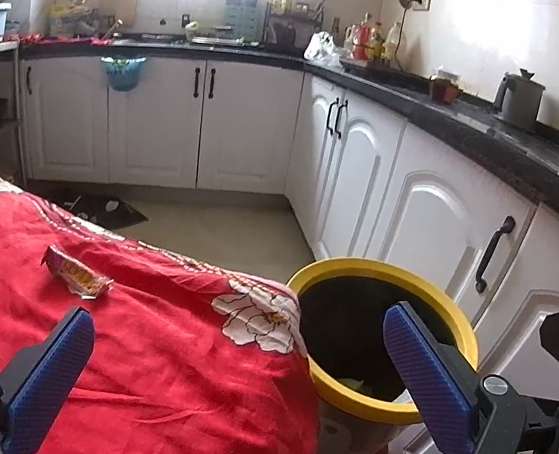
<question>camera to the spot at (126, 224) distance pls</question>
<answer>141.5 cm.</answer>
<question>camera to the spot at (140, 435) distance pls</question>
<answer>18.9 cm.</answer>
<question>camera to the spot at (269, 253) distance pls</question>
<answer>142.6 cm.</answer>
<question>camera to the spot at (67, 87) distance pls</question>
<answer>123.0 cm.</answer>
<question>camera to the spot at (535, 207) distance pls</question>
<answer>39.1 cm.</answer>
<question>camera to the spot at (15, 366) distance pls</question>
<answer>6.5 cm.</answer>
